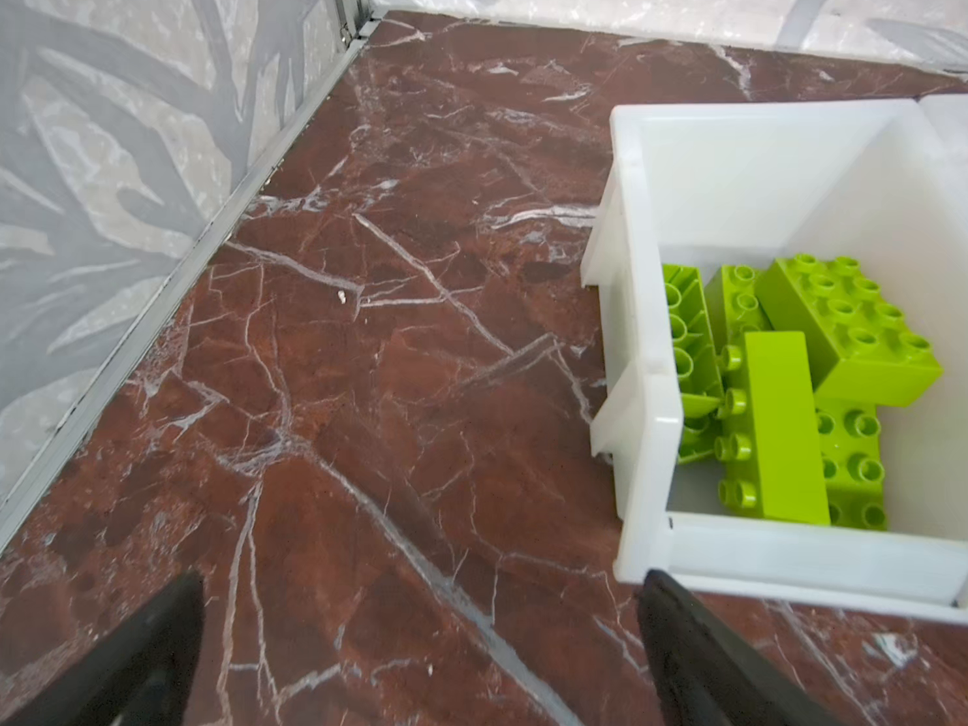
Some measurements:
(1) The studs-up green lego @ (873, 362) within 24 centimetres of the fingers' ends? Return a boolean.
Solution: true
(2) Would the lime green studded plastic brick @ (768, 444) remain out ahead of the end effector after it moves 9.9 centimetres forward? Return a boolean.
Solution: false
(3) Looking at the gripper, is the lime green studded plastic brick @ (768, 444) off to its left or its right?
Solution: In the photo, the lime green studded plastic brick @ (768, 444) is found to the right of the gripper.
